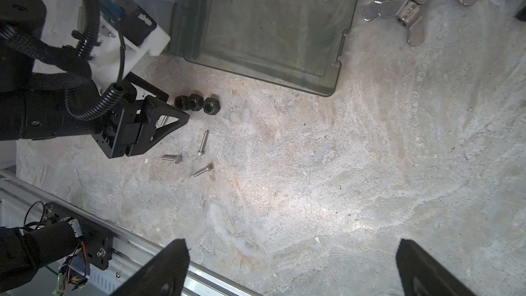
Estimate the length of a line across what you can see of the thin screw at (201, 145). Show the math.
Physical size ≈ 3.6 cm
Endpoints: (200, 155), (205, 130)
Size in the image = √((205 - 200)² + (155 - 130)²) = 25 px
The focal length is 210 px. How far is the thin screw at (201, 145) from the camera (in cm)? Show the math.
Depth = focal length · physical size / size in the image = 210 · 3.6 / 25 = 30.2 cm
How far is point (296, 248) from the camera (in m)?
0.28
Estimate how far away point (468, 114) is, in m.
0.21
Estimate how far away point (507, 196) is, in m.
0.21
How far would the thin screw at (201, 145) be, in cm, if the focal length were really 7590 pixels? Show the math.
Depth = focal length · physical size / size in the image = 7590 · 3.6 / 25 = 1093.0 cm
